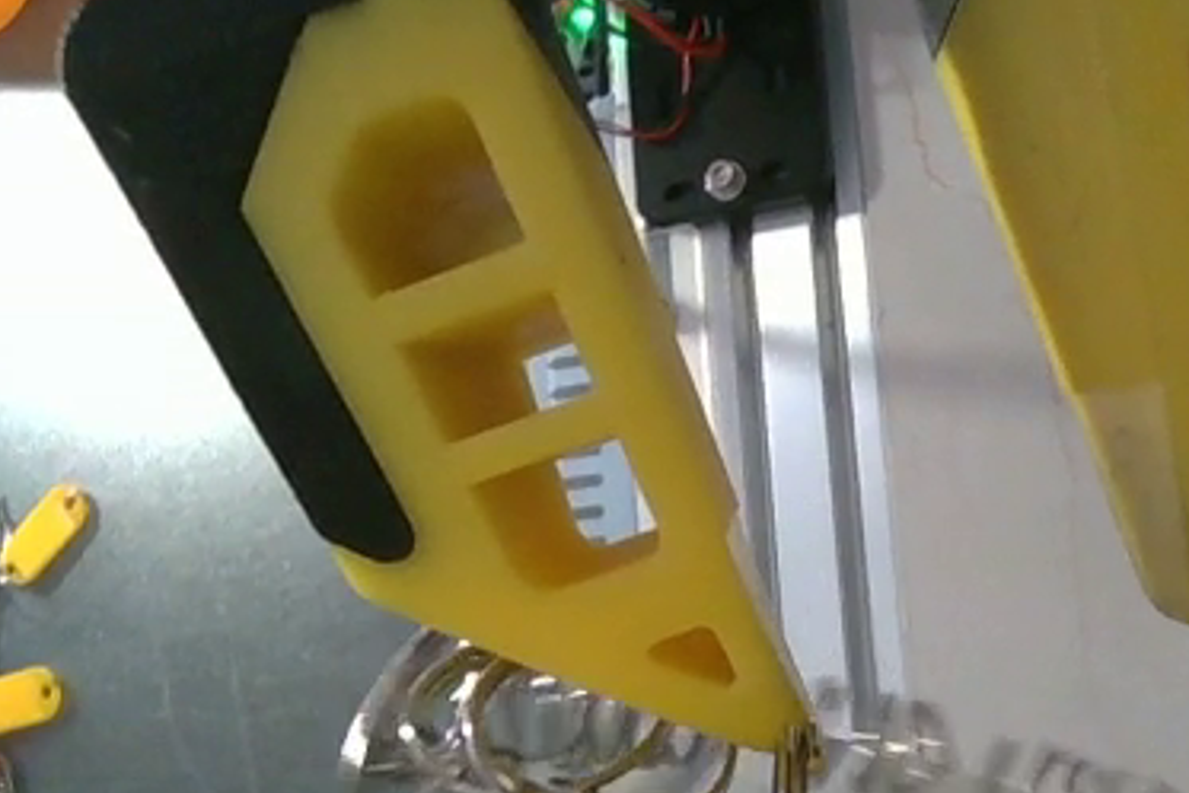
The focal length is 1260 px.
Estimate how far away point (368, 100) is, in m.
0.076
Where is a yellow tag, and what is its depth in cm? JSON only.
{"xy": [58, 514], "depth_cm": 51.1}
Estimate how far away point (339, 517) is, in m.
0.086
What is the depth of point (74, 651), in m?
0.504
